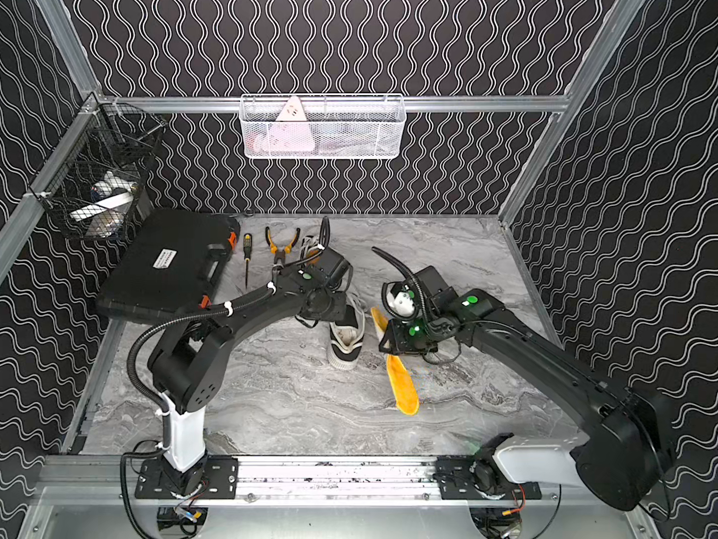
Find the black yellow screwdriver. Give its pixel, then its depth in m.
(247, 237), 1.135 m
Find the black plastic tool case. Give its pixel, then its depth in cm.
(167, 270), 102.0 cm
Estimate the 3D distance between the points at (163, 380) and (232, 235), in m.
0.634
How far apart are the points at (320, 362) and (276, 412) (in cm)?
15.3
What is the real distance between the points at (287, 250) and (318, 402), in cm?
44.6
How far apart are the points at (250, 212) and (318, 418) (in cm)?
69.0
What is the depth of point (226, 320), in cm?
53.1
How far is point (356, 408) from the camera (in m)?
0.848
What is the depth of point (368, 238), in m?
1.182
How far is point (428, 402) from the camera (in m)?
0.864
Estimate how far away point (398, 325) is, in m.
0.724
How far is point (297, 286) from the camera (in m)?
0.638
